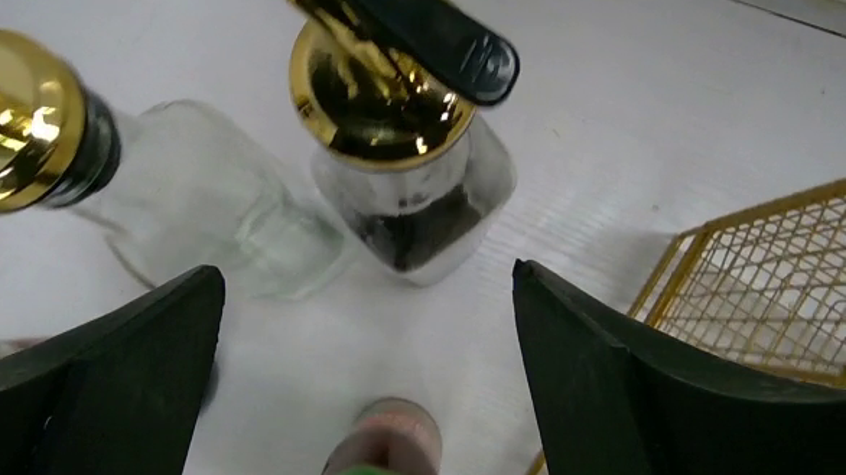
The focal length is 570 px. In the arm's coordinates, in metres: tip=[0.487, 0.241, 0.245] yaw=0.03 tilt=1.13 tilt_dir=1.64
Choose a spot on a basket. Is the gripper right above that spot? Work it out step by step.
Basket: pixel (748, 288)
Spot straight below the gripper: (411, 317)
Offset right in the image ≈ 0.194 m
Offset up in the image ≈ 0.012 m
Image right, in the arm's axes = (cos(yaw), sin(yaw)) = (cos(0.03), sin(0.03)) = (1.000, 0.030)
Image up, in the arm's axes = (-sin(yaw), cos(yaw)) = (-0.030, 1.000)
Move = offset right × image right + offset up × image up = 0.194 × (1.000, 0.030) + 0.012 × (-0.030, 1.000) = (0.194, 0.018) m
Target = tip + move = (0.487, 0.241) + (0.194, 0.018) = (0.681, 0.259) m
Length of the move = √(0.194² + 0.018²) = 0.195 m
Lined up (within 0.02 m)? 0.195 ≥ 0.02, so no
